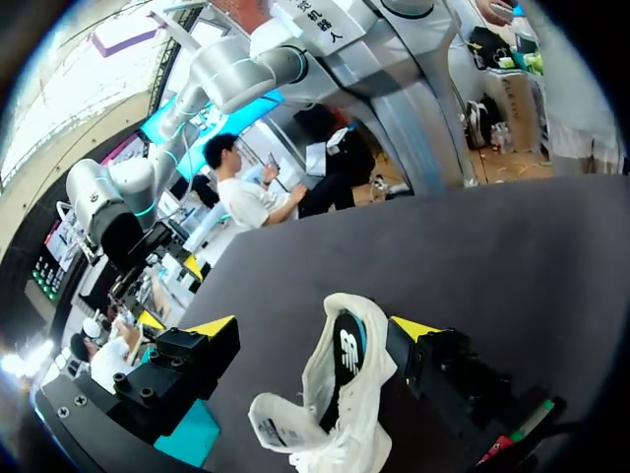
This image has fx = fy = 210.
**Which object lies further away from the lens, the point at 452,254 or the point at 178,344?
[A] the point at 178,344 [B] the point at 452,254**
[B]

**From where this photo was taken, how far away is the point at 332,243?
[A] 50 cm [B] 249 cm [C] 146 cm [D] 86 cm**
[A]

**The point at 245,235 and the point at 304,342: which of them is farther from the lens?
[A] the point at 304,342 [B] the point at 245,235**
[B]

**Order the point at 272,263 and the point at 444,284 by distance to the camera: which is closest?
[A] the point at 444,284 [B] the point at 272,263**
[A]

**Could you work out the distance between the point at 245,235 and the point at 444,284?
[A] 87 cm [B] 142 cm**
[A]

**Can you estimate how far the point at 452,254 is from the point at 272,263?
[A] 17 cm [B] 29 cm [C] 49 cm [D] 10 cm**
[C]

